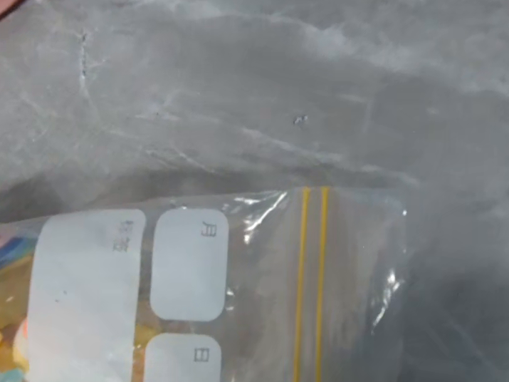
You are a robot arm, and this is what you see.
Is the width of the white label at (193, 231) above 2in? Return a boolean. Answer: False
